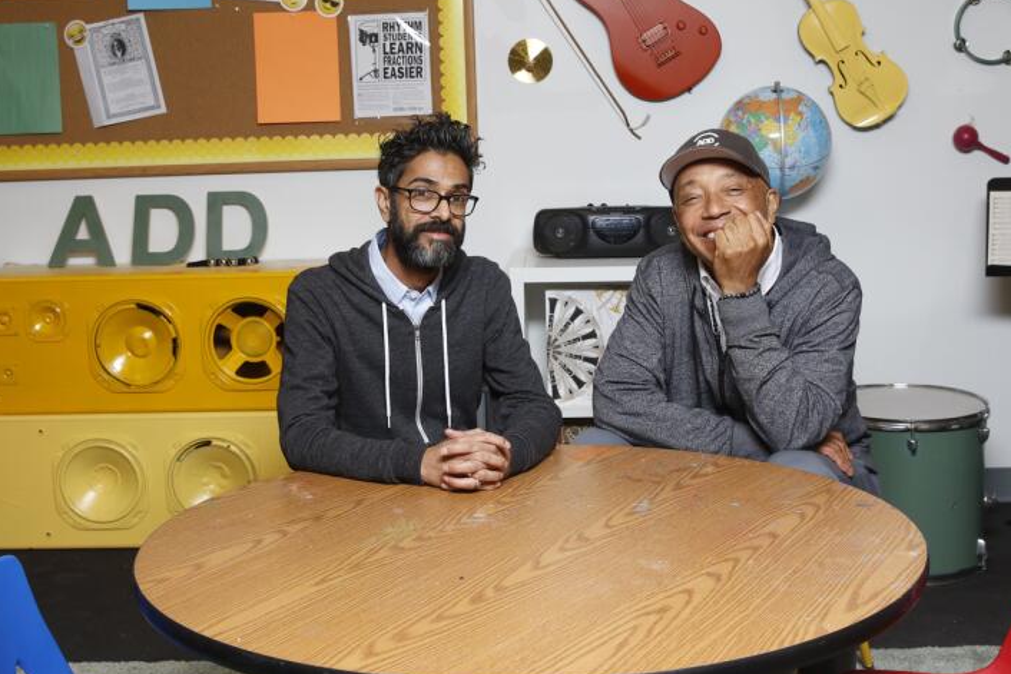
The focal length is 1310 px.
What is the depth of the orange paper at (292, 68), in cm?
387.7
